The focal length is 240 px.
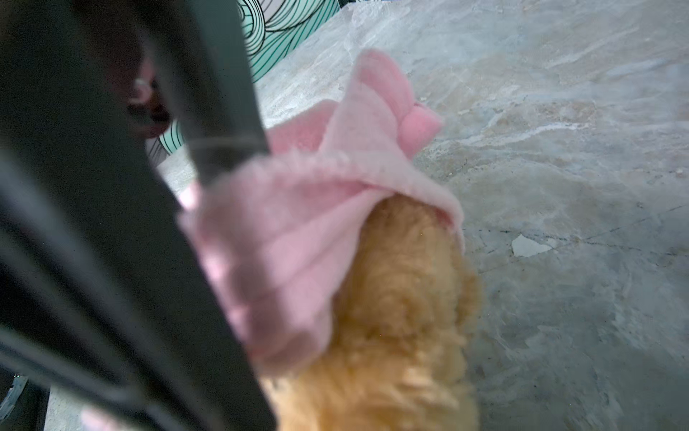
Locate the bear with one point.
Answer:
(403, 299)

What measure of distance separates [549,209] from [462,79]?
17.6 centimetres

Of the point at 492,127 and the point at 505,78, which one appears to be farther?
the point at 505,78

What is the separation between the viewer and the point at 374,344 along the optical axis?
0.046 m

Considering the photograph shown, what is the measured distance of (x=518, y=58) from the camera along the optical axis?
0.258m

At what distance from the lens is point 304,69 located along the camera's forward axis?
454mm

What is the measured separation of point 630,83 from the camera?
195mm

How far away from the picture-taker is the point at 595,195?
0.529ft

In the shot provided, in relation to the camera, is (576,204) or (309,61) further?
(309,61)

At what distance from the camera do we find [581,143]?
184 millimetres

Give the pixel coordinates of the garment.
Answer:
(298, 223)

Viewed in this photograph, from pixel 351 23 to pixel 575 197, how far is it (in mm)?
499

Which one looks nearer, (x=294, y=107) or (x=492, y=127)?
(x=492, y=127)

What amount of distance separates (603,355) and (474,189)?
117 mm

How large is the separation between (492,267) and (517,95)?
16.8cm

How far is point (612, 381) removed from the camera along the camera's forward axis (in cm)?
11.6

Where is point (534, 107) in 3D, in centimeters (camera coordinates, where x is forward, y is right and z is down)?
(21.7, 16.0, -8.7)

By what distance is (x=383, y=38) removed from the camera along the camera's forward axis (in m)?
0.398

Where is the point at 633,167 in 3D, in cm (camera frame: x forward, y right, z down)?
(16.2, 18.6, -2.8)
